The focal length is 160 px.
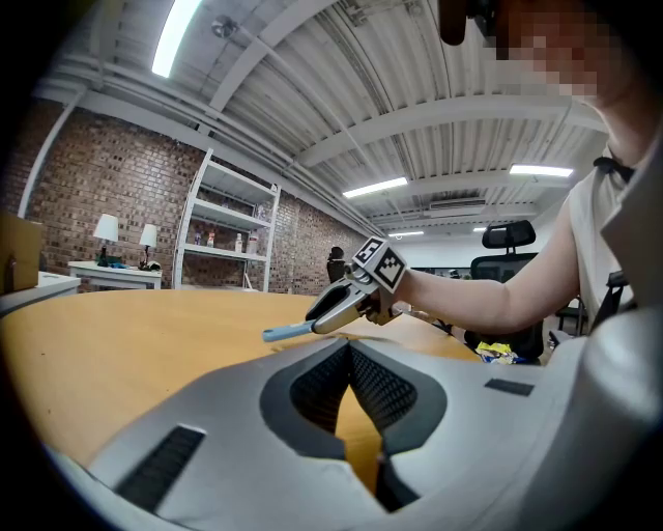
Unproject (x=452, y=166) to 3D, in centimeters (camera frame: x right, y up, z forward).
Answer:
(205.7, 177.4, 231.5)

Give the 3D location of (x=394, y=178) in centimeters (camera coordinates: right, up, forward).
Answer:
(78.5, 124.3, 215.1)

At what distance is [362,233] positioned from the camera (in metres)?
4.948

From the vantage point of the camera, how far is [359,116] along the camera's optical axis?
1.649 m

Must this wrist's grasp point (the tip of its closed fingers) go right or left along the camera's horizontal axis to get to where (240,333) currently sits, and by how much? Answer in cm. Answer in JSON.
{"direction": "left", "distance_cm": 18.9}

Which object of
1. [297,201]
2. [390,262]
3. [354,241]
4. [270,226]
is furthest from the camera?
[354,241]

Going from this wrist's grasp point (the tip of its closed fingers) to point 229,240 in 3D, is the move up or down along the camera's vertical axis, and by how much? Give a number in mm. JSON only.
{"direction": "up", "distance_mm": 335}

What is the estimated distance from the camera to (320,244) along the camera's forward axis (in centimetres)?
340.2

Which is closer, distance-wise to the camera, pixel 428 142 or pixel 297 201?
pixel 428 142

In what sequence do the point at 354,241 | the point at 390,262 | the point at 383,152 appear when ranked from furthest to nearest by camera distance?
the point at 354,241, the point at 383,152, the point at 390,262

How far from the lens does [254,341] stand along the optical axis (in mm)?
217

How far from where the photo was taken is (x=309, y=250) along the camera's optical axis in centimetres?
311.4

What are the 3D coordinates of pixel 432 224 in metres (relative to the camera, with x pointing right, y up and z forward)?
(2.862, 1.161, 4.516)

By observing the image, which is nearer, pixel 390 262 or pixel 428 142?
pixel 390 262

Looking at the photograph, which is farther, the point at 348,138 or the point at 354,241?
the point at 354,241

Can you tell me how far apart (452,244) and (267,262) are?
4835 millimetres

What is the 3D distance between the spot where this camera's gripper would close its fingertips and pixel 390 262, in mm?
165

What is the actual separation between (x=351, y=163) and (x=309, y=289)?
2574 millimetres

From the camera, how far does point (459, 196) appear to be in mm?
3265

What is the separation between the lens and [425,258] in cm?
451.9

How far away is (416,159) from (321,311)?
313.1cm

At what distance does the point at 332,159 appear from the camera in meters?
2.542

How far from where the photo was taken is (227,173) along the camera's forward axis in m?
1.287

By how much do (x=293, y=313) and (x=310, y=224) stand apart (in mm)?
2911

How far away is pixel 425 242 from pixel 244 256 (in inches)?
188.60

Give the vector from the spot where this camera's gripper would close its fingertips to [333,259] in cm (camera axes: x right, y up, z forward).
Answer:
(-12.5, 7.2, 195.1)

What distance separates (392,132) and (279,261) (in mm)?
2502
